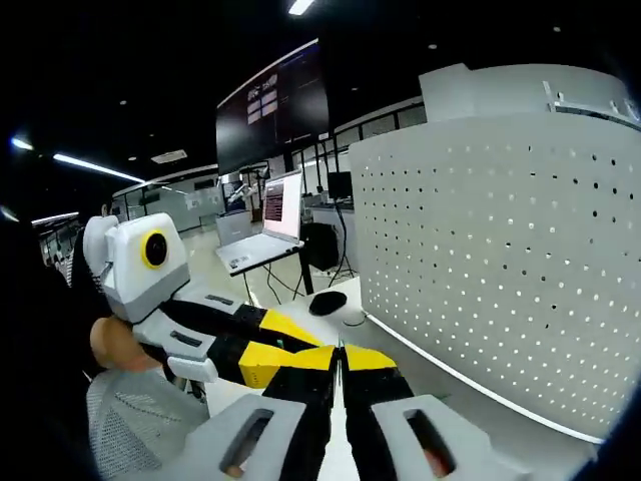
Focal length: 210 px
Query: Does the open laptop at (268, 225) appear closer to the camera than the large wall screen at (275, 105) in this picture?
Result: No.
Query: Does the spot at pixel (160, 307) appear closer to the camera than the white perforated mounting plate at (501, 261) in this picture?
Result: Yes.
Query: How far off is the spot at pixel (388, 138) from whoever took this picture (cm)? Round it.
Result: 29 cm from the camera.
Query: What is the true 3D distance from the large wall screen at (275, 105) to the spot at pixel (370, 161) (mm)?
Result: About 434 mm.
